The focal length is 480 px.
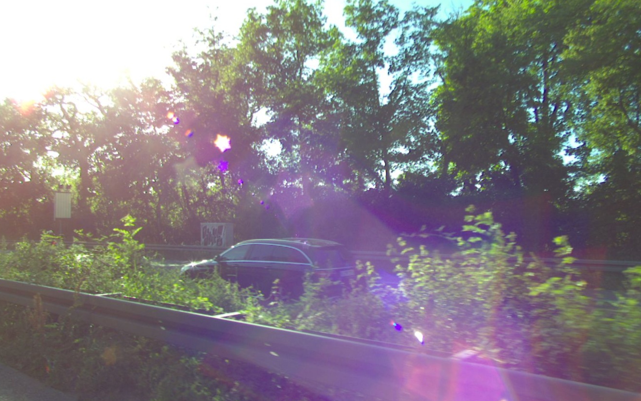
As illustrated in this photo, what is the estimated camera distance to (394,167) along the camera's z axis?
2244 centimetres

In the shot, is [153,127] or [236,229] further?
[153,127]

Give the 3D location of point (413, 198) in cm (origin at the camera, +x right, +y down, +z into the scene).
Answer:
(394, -9, 2113)

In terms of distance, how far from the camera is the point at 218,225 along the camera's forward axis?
26.7 meters

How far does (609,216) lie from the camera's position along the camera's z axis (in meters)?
17.1

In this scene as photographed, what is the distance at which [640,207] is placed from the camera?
16.4 m

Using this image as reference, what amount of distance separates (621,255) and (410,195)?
25.6 feet

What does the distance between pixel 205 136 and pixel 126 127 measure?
25.6 ft

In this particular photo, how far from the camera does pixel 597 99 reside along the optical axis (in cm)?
2445

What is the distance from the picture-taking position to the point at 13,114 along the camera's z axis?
39050 mm

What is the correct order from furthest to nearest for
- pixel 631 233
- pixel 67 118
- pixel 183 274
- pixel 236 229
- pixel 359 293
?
pixel 67 118 → pixel 236 229 → pixel 631 233 → pixel 359 293 → pixel 183 274

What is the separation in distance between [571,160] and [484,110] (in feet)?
11.5

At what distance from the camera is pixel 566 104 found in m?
30.3

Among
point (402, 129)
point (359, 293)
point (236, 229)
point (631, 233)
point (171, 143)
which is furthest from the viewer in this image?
point (171, 143)

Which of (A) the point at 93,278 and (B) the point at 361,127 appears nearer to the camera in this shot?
(A) the point at 93,278

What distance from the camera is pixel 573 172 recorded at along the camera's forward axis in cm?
1735

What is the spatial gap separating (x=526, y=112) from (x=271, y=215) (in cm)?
1398

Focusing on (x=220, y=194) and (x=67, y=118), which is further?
(x=67, y=118)

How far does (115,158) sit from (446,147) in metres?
22.9

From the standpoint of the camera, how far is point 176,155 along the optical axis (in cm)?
2837

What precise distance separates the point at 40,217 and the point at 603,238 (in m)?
42.6

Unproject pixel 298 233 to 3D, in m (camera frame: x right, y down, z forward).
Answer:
(-1.14, 1.63, 24.57)

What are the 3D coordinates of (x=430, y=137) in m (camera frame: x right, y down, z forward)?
(4.08, -2.28, 18.59)
